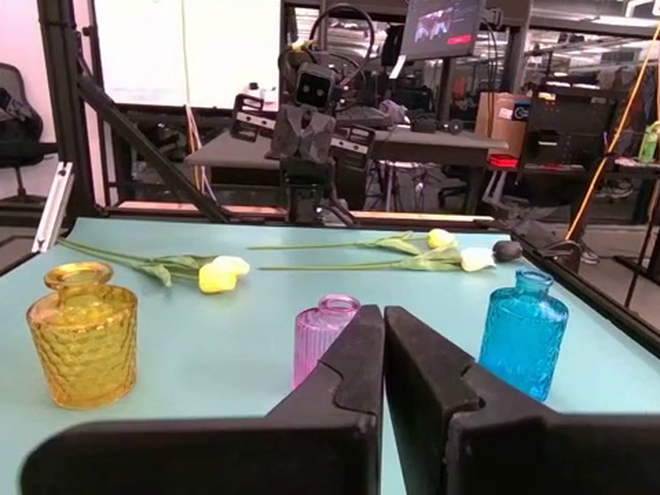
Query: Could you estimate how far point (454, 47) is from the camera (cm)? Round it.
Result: 108 centimetres
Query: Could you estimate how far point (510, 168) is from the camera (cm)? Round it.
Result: 229 centimetres
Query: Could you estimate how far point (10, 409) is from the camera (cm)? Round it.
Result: 34 centimetres
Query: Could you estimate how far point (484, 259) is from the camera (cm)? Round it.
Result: 65 centimetres
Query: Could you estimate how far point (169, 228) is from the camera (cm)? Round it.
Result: 71 centimetres
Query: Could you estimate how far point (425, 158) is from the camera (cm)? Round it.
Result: 107 centimetres
